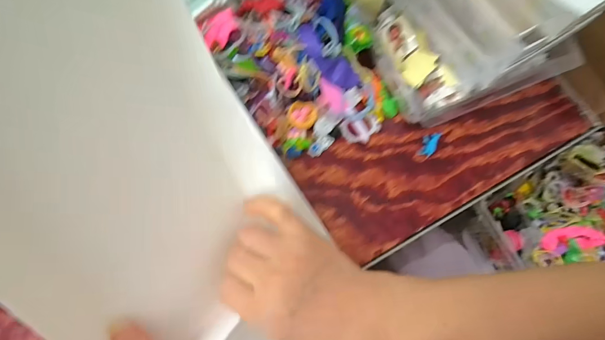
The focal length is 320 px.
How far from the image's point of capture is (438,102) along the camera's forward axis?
1.153 feet

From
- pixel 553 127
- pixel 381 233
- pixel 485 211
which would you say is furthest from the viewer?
pixel 485 211

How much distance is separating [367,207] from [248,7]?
268mm

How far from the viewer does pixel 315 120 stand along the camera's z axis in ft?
1.22

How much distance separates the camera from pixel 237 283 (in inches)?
8.89

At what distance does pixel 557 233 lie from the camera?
57.4 centimetres

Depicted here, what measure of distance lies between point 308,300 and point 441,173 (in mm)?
240

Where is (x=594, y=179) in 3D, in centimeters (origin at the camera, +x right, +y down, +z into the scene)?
(54.0, 1.7, 59.2)

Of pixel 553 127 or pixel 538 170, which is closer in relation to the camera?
pixel 553 127

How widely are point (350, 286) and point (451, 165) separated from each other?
23.0 centimetres

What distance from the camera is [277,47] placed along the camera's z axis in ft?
1.21

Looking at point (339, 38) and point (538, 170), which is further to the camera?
point (538, 170)

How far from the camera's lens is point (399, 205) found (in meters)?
0.36

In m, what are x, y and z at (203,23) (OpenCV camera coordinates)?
(-0.110, -0.163, 0.355)

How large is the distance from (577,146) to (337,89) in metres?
0.53

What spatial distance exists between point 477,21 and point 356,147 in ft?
0.55

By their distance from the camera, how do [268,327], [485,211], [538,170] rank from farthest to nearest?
[538,170]
[485,211]
[268,327]

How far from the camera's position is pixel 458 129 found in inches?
15.24

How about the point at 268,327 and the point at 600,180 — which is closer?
the point at 268,327

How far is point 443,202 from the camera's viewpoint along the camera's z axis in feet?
1.19

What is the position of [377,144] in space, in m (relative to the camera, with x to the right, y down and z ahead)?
(0.088, -0.030, 0.379)

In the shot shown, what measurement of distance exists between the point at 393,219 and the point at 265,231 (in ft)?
0.58

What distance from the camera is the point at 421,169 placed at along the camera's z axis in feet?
1.22
